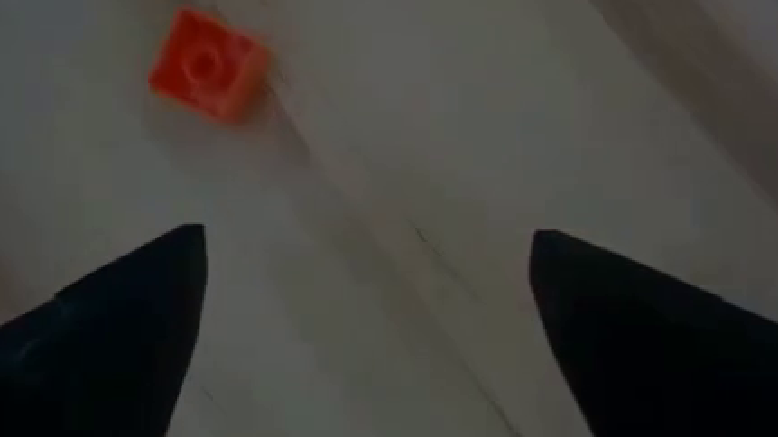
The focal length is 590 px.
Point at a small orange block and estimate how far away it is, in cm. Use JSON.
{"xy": [208, 73], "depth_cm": 20.5}
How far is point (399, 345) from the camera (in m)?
0.208
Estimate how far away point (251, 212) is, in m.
0.219
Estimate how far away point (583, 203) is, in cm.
20.2
